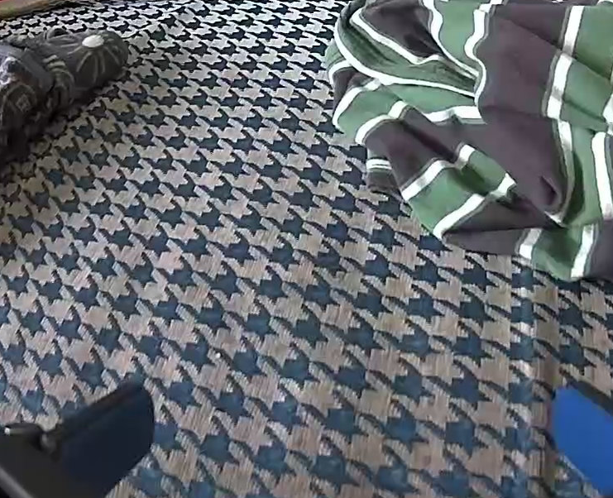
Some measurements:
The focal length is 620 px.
<question>Tell me whether the surface at (153,317) is closer to the camera than the surface at (259,200).</question>
<answer>Yes.</answer>
<question>what is distance of the surface at (188,69) to the camera</question>
<answer>457 mm.</answer>
<question>What distance is the surface at (119,297) from the camera at?</question>
<answer>313 mm.</answer>
<question>Judging from the image, how far is the surface at (414,181) from the surface at (188,69)?</question>
<answer>225 mm.</answer>
<question>Is the gap between the camera and the surface at (306,155) smaller than 800 mm?</question>
<answer>Yes.</answer>
<question>How far away from the viewer does the surface at (414,181) sit?</question>
<answer>324 mm.</answer>
